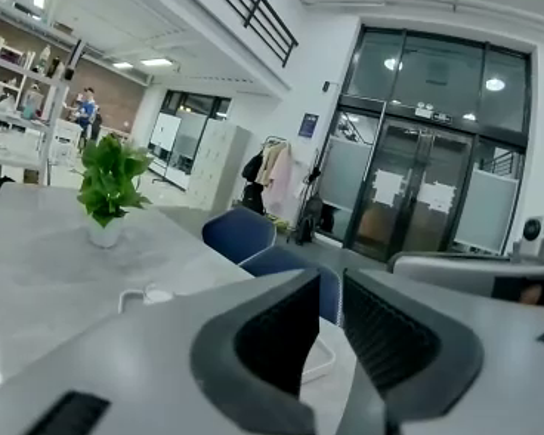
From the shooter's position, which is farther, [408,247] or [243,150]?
[243,150]

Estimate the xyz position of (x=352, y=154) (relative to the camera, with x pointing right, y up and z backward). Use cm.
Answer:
(138.2, 107.4, -359.1)

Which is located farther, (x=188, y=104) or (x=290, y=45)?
(x=188, y=104)

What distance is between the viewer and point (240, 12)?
100.34 inches

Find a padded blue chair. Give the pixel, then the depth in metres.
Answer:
(246, 233), 1.157 metres

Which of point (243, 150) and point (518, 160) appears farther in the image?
point (243, 150)

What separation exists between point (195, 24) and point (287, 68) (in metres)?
2.30

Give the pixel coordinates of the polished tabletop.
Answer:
[36, 247]

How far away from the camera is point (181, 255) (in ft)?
2.46

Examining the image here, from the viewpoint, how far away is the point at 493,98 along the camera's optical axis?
7.134 feet

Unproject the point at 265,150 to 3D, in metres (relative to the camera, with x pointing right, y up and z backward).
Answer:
(-0.136, 1.096, -3.615)

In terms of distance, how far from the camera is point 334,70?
10.961 feet

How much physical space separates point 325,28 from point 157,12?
3113 mm

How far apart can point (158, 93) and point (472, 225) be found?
8.08 meters

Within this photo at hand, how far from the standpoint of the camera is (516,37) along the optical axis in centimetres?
143.6

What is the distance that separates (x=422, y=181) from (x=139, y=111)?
7.66 metres

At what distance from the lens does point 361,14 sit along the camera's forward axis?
291.6 centimetres

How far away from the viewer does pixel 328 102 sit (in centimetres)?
345.2

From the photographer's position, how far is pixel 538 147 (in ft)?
5.64
